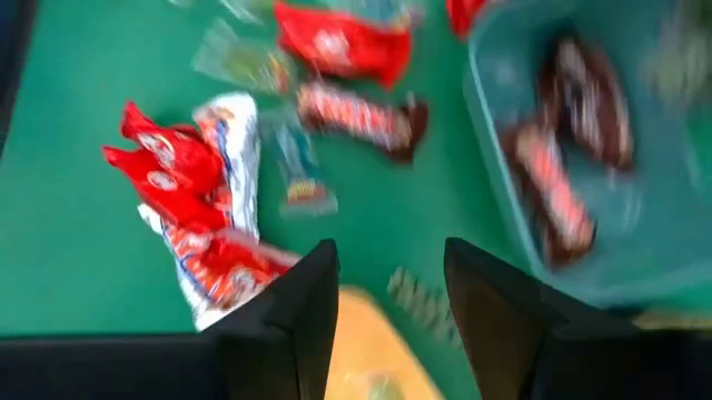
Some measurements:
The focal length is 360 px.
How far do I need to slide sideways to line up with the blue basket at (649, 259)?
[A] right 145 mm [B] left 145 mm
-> [A]
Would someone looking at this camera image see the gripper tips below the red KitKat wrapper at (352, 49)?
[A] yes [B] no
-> [A]
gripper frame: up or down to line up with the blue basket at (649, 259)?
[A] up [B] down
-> [B]
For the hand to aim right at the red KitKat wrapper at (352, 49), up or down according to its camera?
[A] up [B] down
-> [A]
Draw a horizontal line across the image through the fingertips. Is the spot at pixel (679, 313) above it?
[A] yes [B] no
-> [B]
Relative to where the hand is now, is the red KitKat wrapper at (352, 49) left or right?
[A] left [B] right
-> [A]
